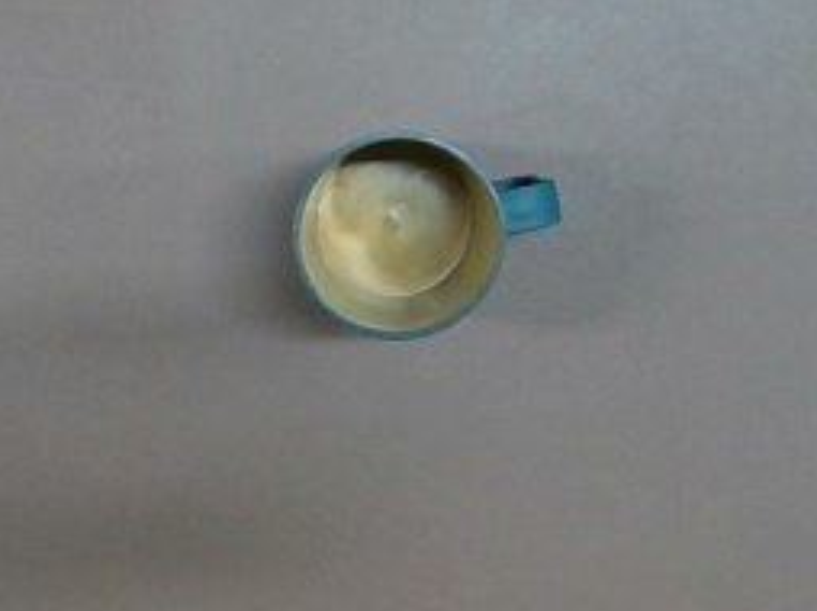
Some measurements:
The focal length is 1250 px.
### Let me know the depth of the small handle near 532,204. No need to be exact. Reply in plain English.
55cm or so.

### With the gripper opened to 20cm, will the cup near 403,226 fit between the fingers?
Yes

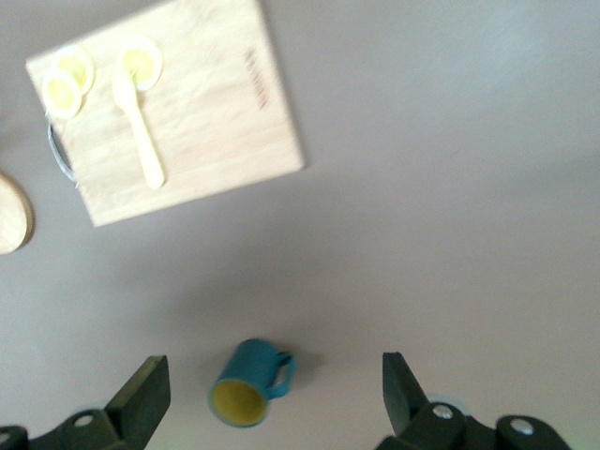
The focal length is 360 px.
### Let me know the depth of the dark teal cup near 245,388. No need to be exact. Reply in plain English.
51cm or so.

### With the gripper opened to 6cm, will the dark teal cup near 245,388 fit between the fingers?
No

